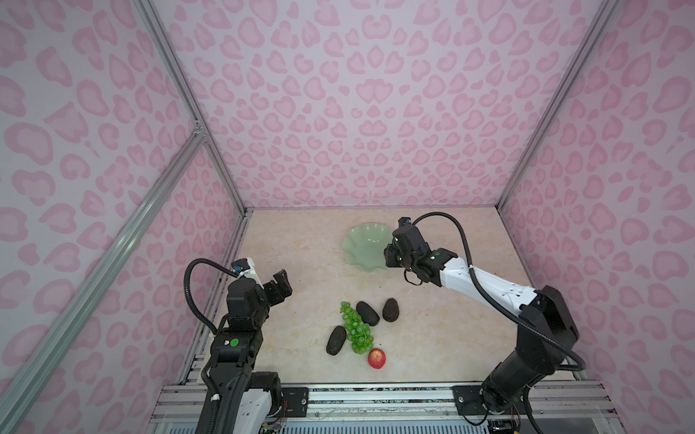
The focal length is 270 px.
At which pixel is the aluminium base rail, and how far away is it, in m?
(585, 408), 0.738 m
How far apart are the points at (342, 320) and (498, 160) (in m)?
0.87
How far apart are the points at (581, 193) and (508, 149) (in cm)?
30.5
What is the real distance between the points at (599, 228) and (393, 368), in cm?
72.6
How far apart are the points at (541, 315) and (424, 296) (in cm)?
52.0
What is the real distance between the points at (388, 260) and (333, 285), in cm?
29.8
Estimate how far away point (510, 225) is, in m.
1.21
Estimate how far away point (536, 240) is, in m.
1.04
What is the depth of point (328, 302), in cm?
94.7
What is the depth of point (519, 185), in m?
1.13
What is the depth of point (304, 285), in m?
0.99
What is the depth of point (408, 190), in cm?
120.2
